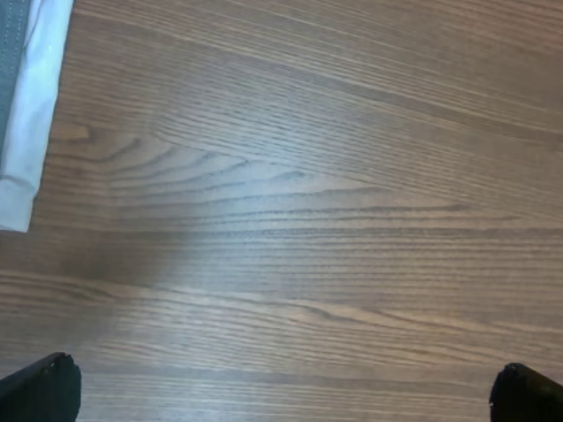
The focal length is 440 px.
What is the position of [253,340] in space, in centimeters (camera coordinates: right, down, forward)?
(-2.6, 12.1, 40.3)

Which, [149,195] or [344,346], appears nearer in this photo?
[149,195]

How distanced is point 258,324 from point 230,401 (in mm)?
76

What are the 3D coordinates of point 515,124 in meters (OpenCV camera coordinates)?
(0.256, -0.095, 0.474)

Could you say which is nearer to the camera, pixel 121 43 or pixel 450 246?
pixel 121 43

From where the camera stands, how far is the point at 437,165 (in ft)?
1.475

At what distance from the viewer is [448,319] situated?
462 millimetres

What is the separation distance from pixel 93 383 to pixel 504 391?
362 mm

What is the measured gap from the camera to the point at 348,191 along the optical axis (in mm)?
424

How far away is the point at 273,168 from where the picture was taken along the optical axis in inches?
15.81

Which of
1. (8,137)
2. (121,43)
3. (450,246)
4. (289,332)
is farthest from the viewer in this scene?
(450,246)

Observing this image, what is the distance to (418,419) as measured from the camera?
0.457 m

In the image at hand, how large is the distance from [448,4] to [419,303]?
0.307 meters

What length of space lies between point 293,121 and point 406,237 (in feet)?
0.538

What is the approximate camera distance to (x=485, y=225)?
0.470m

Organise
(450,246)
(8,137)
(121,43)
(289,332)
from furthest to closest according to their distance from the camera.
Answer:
(450,246) > (289,332) > (121,43) > (8,137)

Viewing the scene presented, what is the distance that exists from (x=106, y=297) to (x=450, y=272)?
13.40 inches

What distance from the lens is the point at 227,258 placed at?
393mm

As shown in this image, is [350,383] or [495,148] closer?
[350,383]

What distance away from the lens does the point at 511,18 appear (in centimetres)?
46.6

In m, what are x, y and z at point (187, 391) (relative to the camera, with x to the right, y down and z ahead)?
(-0.084, 0.163, 0.388)

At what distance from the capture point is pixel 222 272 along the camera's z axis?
1.288 feet

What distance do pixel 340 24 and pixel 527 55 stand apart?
222 millimetres
